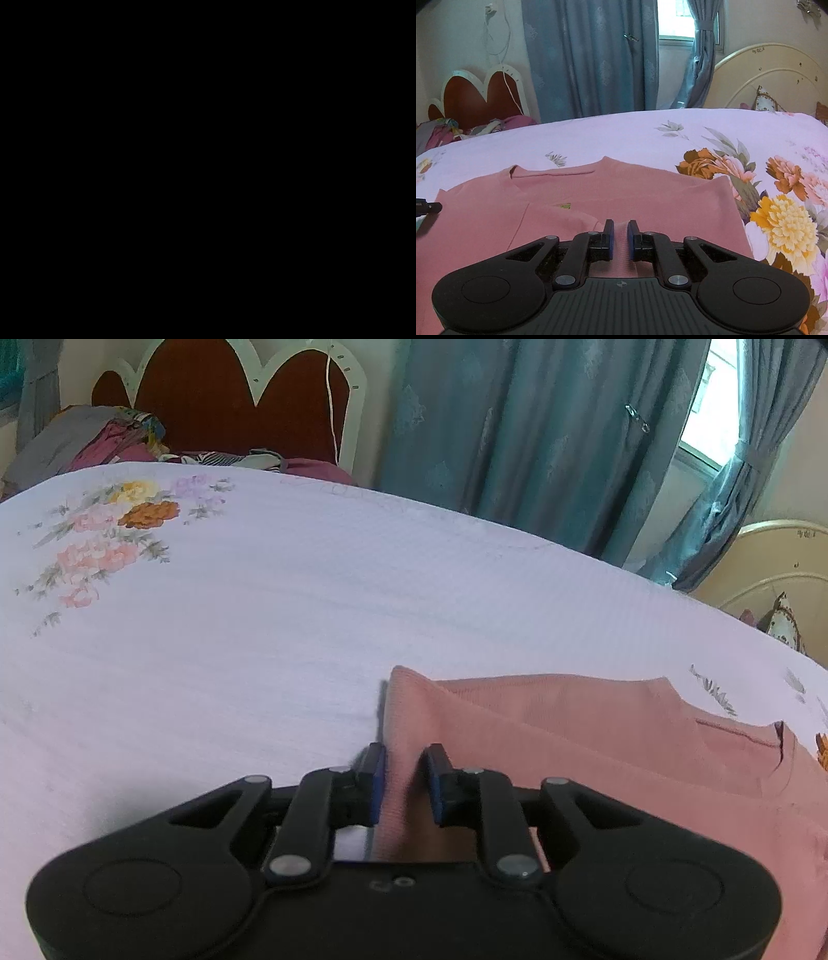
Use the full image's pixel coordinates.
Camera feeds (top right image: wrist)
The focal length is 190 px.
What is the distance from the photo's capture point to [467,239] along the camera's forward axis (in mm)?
192

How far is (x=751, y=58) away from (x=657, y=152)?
133.1cm

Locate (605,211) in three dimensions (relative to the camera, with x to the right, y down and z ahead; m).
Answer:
(-0.021, 0.040, 0.226)

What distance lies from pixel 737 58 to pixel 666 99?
2.097 feet

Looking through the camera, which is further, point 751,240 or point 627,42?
point 627,42

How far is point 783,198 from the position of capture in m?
0.216

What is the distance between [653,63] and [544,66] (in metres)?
0.715

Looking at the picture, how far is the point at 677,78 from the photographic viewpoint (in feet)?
3.840

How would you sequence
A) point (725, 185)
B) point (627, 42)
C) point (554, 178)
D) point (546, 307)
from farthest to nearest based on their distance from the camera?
point (627, 42)
point (554, 178)
point (725, 185)
point (546, 307)

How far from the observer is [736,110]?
459mm

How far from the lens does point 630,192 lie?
0.249m

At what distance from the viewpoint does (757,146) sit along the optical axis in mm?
320

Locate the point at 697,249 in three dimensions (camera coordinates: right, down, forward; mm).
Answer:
(34, 32, 78)

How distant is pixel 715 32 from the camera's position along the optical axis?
3.116ft

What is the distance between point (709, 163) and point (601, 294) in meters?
0.293

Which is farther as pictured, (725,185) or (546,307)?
(725,185)

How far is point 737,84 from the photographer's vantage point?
107.7cm
